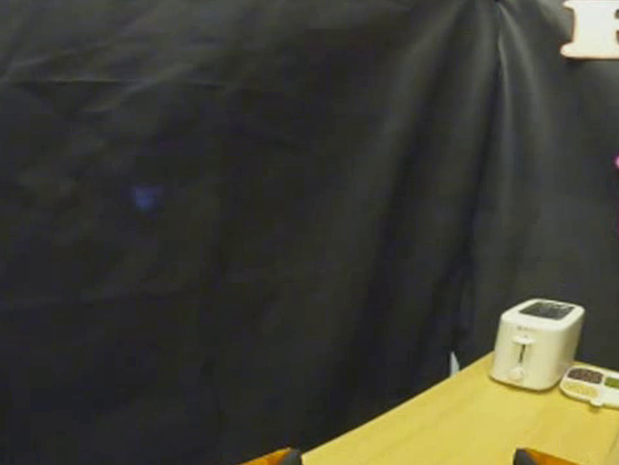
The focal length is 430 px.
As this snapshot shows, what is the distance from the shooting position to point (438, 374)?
0.934 meters

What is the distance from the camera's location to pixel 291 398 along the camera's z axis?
70.9 cm

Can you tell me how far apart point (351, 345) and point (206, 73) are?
0.590 meters

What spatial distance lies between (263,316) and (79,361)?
30.5cm

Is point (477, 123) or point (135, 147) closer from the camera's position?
point (135, 147)

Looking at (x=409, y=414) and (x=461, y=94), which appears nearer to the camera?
(x=409, y=414)

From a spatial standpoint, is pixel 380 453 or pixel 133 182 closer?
pixel 380 453

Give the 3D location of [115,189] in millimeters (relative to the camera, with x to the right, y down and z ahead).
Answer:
(-261, -73, 521)

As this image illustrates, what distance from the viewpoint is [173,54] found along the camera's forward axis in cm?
52.7

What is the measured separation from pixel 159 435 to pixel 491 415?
0.530 meters

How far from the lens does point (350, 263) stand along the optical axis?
738 millimetres

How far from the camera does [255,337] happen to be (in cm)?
66.5

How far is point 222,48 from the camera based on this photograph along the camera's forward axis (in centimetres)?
56.2

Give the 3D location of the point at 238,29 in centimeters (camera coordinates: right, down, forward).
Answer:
(-12.5, -34.8, 56.7)

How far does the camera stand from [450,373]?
3.099ft

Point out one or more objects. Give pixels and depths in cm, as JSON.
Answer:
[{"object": "toaster", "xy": [535, 341], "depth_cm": 58.8}]

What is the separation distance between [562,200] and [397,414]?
1.921 ft

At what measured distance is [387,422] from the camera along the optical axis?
51.9cm
